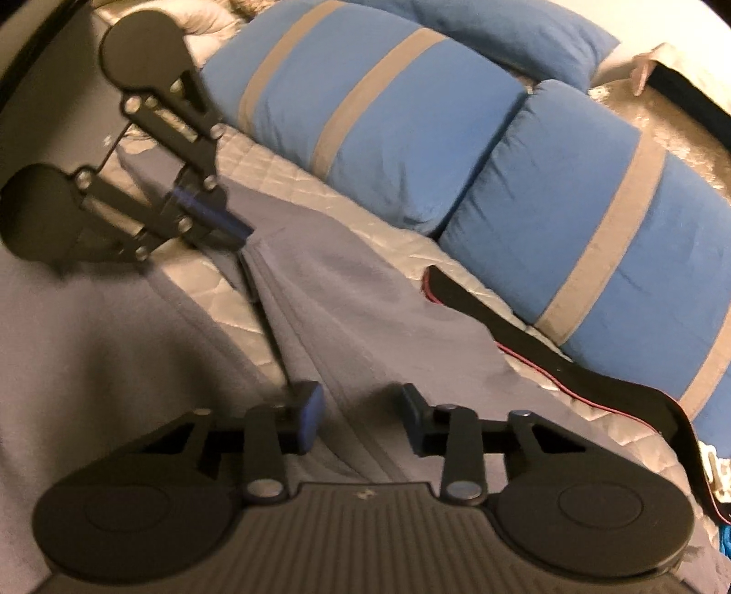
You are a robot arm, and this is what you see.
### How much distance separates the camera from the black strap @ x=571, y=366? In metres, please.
0.311m.

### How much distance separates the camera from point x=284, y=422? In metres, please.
0.086m.

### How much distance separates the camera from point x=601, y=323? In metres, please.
0.318m.

